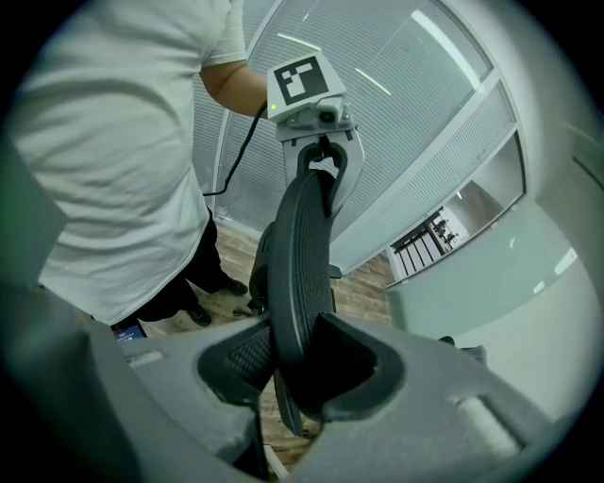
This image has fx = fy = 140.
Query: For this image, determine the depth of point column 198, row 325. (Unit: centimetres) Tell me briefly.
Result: Roughly 89 centimetres from the viewpoint.
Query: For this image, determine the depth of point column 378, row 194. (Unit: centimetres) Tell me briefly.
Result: Roughly 103 centimetres from the viewpoint.
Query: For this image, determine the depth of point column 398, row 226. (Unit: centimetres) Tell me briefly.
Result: Roughly 123 centimetres from the viewpoint.
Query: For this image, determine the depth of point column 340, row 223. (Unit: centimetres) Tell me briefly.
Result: Roughly 130 centimetres from the viewpoint.
